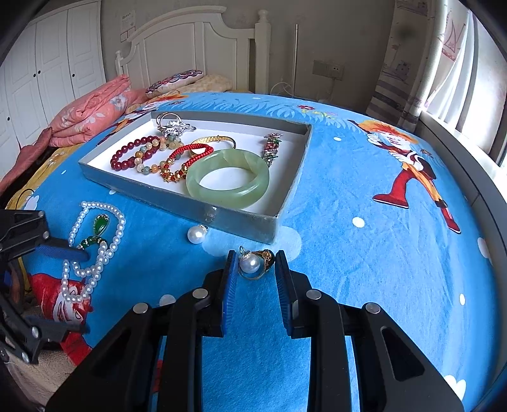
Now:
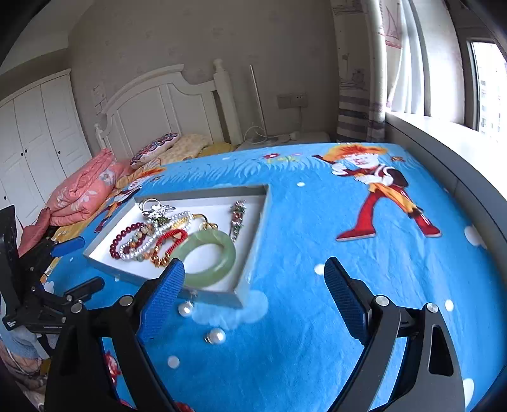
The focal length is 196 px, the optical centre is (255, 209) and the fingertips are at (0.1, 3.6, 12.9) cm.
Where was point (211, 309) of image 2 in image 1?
[229, 240]
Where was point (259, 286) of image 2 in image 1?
[291, 222]
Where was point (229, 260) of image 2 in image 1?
[264, 184]
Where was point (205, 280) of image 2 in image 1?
[229, 200]
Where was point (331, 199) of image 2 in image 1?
[367, 161]
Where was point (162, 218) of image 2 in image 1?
[179, 137]
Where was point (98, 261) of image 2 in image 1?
[96, 168]
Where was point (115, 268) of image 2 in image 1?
[114, 177]
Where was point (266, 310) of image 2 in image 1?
[299, 251]
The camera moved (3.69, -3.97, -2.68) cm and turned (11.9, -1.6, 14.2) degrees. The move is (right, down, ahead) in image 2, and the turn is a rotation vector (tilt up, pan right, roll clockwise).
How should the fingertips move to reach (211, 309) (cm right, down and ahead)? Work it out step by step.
Match in image 1: (229, 240)
Lens distortion: too large to triangulate
Depth ≈ 16.8 cm
Right of the camera ≈ -4.3 cm
Down from the camera ≈ 9.7 cm
Offset = (right, down, depth) - fingertips = (-4.3, 9.7, 16.8) - (0.1, 3.6, 12.9) = (-4.4, 6.1, 3.9) cm
Between the fingers? no
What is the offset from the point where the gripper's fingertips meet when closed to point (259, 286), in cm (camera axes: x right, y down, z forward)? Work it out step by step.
Match in image 1: (291, 222)
Lens distortion: small
Corrected for the turn = (291, 222) rotated by (-11.9, 1.6, -14.2) degrees = (305, 253)
Disparity in x = 305 - 259 = 46 px
Pixels from centre = 305 - 255 = 50 px
Depth = (focal length × move right - pixels from centre × move ahead) / disparity = (196 × 3.69 - 50 × (-2.68)) / 46 = (723.24 - (-134)) / 46 = 857.24 / 46 = 18.6 cm
Right of the camera ≈ 0.4 cm
Down from the camera ≈ 7.7 cm
Offset = (right, down, depth) - fingertips = (0.4, 7.7, 18.6) - (0.1, 3.6, 12.9) = (0.3, 4.1, 5.7) cm
Between the fingers? no
